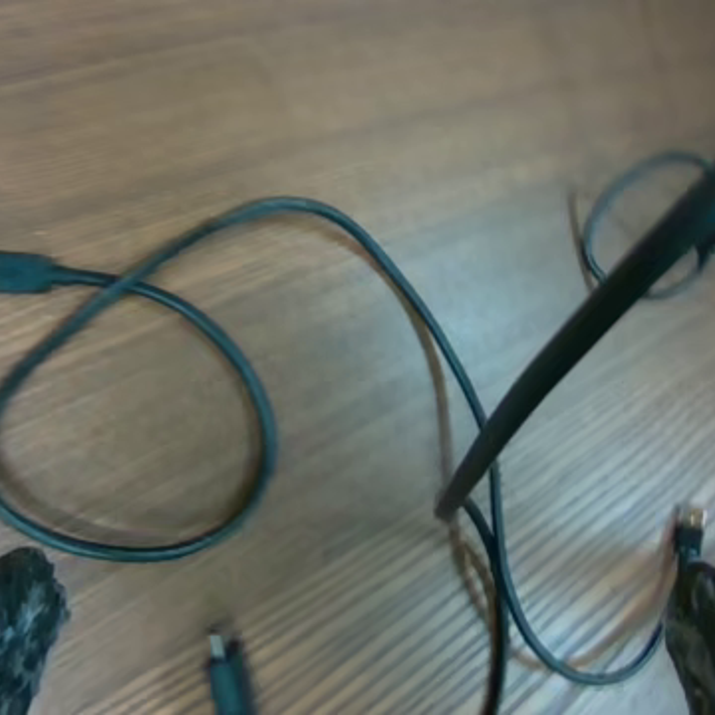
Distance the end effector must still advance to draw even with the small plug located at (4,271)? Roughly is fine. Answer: Around 6 inches forward.
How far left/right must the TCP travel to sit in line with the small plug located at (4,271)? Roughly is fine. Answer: Close to 5 inches left.
